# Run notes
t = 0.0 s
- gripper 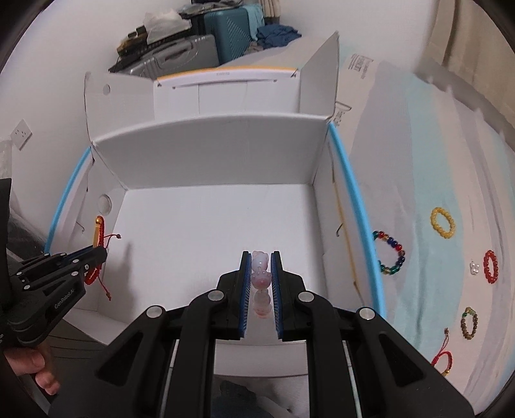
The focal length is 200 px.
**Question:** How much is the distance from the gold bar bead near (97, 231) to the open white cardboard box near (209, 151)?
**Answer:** About 17.2 cm.

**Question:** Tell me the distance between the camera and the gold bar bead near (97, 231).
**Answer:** About 15.7 cm.

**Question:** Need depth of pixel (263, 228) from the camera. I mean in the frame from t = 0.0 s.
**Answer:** About 26.4 cm.

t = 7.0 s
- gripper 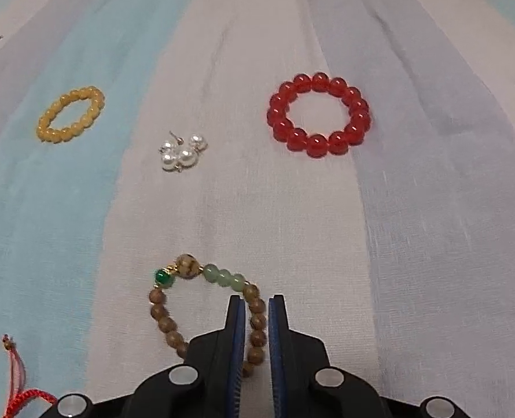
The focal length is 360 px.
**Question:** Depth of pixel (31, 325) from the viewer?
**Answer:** About 17.1 cm.

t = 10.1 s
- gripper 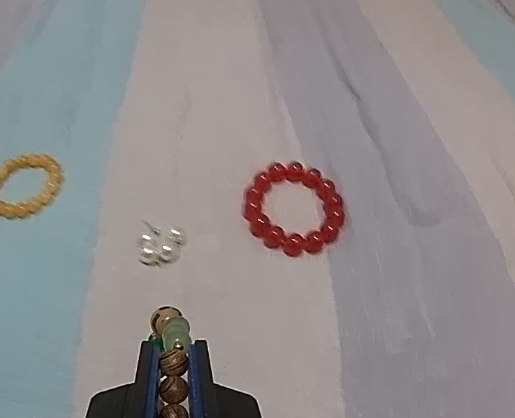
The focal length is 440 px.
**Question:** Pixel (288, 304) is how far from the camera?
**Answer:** About 26.1 cm.

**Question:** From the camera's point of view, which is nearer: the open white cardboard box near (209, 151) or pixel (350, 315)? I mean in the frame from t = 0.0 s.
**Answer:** Pixel (350, 315).

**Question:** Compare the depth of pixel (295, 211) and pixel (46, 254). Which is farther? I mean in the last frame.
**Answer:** Pixel (295, 211).

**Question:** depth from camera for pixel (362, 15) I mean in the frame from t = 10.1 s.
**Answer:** About 53.8 cm.

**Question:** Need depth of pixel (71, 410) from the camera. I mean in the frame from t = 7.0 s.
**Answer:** About 5.9 cm.

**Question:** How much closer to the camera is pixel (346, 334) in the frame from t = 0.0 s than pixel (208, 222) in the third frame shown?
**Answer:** 23.3 cm.

